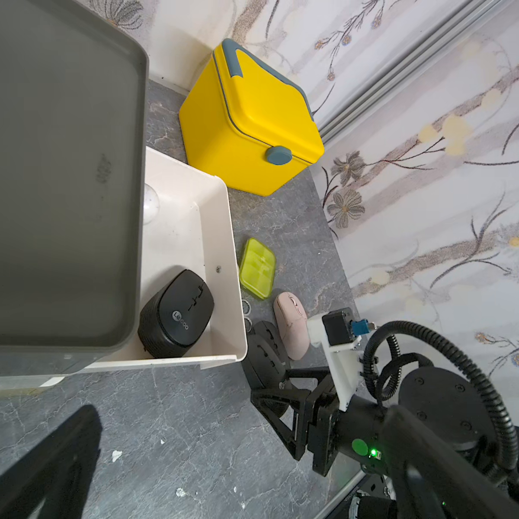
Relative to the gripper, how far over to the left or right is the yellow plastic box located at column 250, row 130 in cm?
1.8 cm to the right, more or less.
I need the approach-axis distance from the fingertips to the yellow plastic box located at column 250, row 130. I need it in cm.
39.5 cm in the pointing direction.
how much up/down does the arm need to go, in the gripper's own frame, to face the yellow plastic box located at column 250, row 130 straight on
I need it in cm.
Go 5.0 cm up.
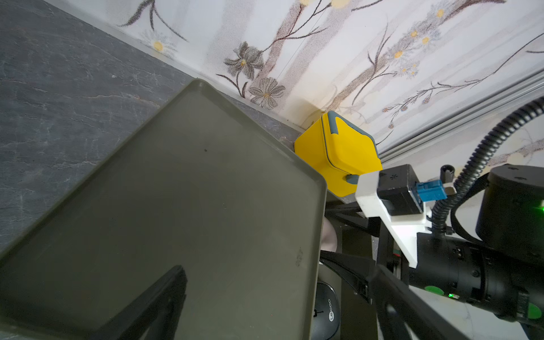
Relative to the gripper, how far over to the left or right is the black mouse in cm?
5.7 cm to the right, more or less.
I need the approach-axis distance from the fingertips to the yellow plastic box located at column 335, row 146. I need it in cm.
35.9 cm in the pointing direction.
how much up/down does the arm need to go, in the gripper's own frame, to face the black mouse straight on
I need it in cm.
Go 15.8 cm down.
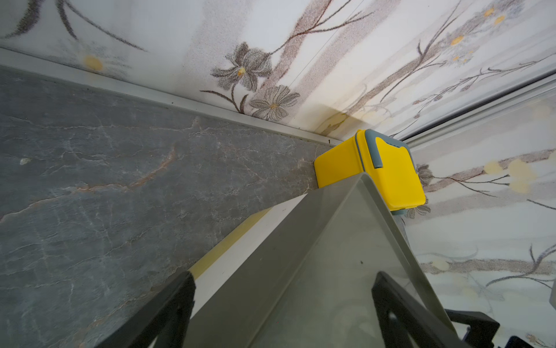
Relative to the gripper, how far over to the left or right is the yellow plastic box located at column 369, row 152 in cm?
16.5 cm to the right, more or less.
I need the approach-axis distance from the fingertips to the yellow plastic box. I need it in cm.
28.1 cm in the pointing direction.
